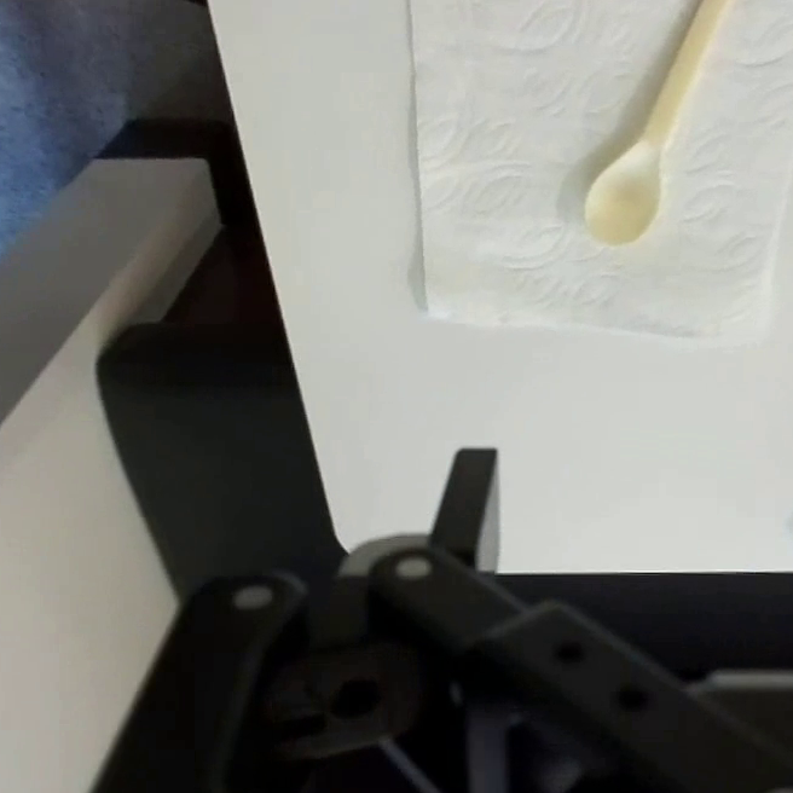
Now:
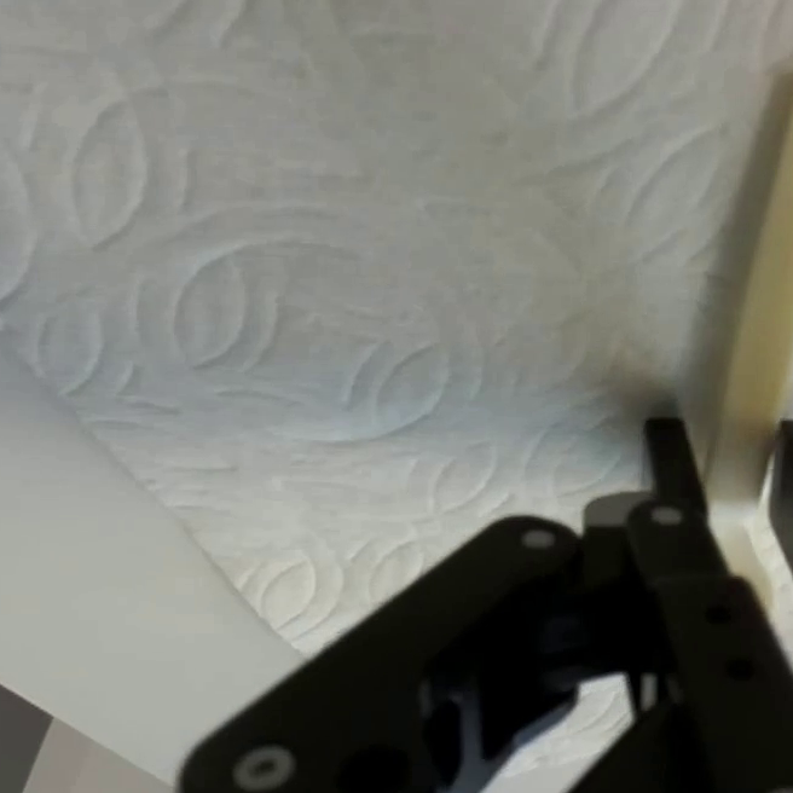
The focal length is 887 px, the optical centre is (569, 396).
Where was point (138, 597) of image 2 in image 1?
[349, 104]
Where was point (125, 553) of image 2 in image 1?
[363, 71]
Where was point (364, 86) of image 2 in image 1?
out of view
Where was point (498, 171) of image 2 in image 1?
out of view
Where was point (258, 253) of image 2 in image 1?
out of view
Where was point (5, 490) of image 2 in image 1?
[336, 11]
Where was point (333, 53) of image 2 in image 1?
out of view
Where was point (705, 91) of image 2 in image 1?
out of view
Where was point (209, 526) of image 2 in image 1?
[411, 66]
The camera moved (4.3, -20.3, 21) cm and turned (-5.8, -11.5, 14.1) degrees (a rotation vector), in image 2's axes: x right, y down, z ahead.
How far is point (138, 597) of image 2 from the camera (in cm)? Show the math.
In image 1: (349, 104)
Lens distortion: small
Corrected for the turn = (349, 104) rotated by (5.8, 11.5, -14.1) degrees = (451, 56)
Disparity in y = 56 − 597 = -541 px
Pixels from centre = 56 − 396 = -340 px
Depth = (focal length × move down − pixels from centre × move ahead) ÷ disparity = (887 × (-20.3) − (-340) × 21) ÷ (-541) = (-18006.1 − (-7140)) ÷ (-541) = -10866.1 ÷ (-541) = 20.1 cm
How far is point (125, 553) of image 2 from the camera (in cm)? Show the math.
In image 1: (363, 71)
Lens distortion: small
Corrected for the turn = (363, 71) rotated by (5.8, 11.5, -14.1) degrees = (455, 19)
Disparity in y = 19 − 553 = -534 px
Pixels from centre = 19 − 396 = -377 px
Depth = (focal length × move down − pixels from centre × move ahead) ÷ disparity = (887 × (-20.3) − (-377) × 21) ÷ (-534) = (-18006.1 − (-7917)) ÷ (-534) = -10089.1 ÷ (-534) = 18.9 cm
